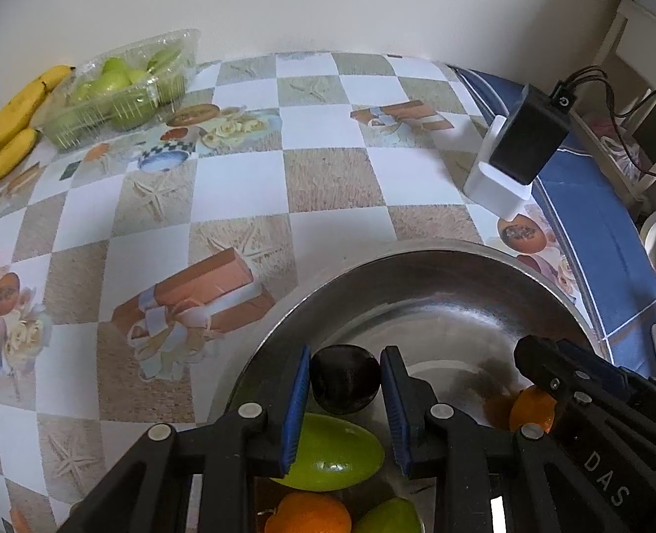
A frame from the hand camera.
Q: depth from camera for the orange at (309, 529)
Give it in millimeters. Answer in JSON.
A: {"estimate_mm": 88}
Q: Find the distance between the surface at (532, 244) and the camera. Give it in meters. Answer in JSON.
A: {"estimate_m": 0.205}
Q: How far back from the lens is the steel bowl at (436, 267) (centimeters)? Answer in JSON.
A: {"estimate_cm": 15.9}
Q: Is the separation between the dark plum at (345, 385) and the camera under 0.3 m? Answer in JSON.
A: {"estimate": true}
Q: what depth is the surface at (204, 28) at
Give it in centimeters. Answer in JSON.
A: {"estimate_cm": 25.7}
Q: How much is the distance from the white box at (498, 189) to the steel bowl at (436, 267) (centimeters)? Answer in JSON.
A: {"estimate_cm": 9.8}
